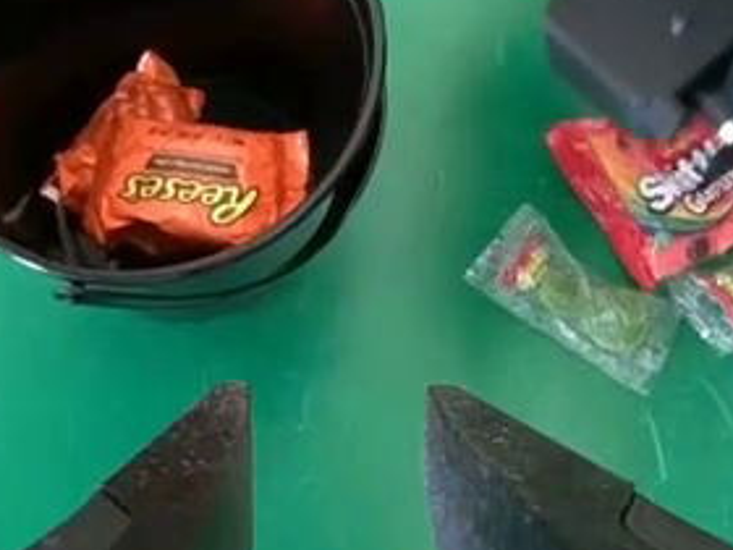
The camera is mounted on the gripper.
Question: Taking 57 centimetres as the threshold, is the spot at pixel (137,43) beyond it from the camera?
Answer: No

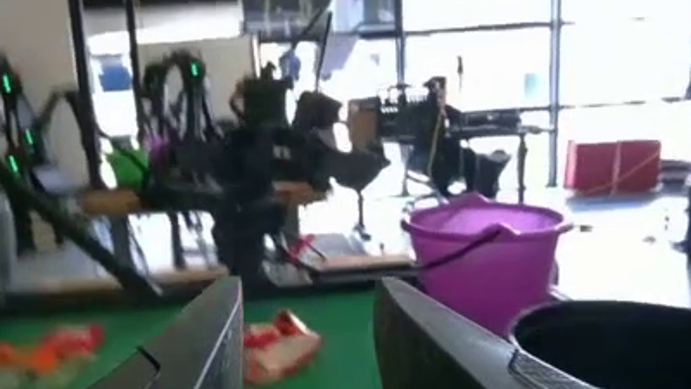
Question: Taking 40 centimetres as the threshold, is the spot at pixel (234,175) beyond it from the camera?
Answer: Yes

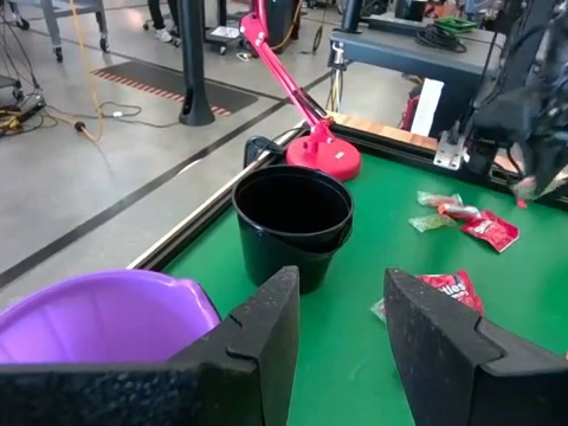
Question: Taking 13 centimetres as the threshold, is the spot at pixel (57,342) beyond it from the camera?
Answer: Yes

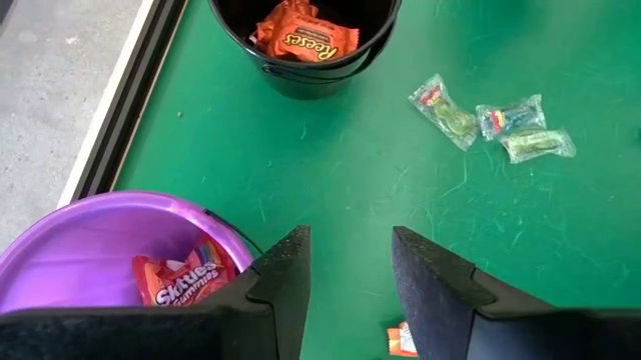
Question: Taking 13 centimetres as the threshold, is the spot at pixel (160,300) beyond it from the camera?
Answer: Yes

